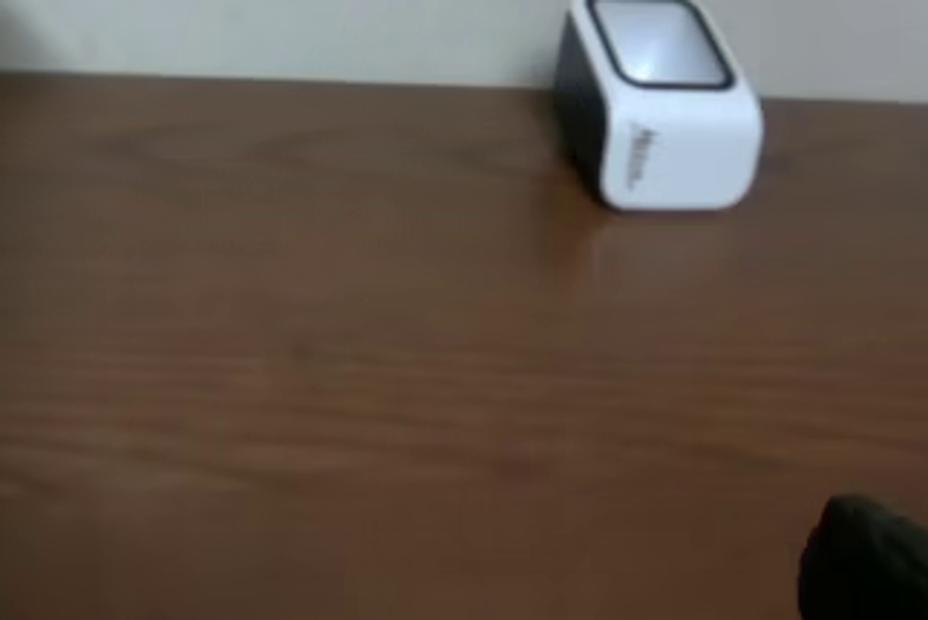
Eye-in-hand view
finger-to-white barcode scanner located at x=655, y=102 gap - 0.436 m
